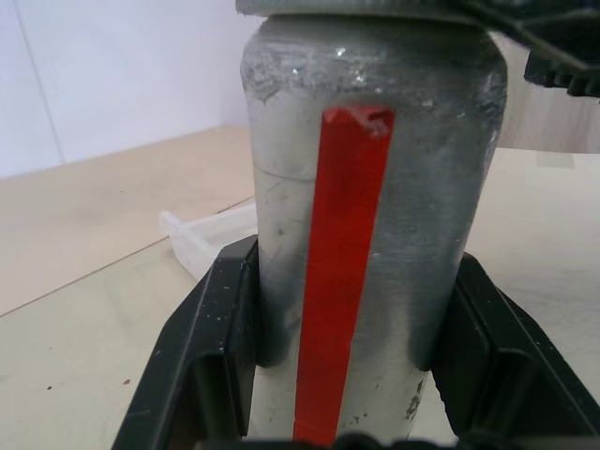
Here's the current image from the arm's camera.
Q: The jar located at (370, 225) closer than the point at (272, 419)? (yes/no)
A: Yes
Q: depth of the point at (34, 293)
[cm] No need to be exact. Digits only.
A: 26
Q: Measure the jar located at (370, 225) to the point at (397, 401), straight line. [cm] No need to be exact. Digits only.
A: 5
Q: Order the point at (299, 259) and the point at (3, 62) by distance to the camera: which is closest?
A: point at (299, 259)
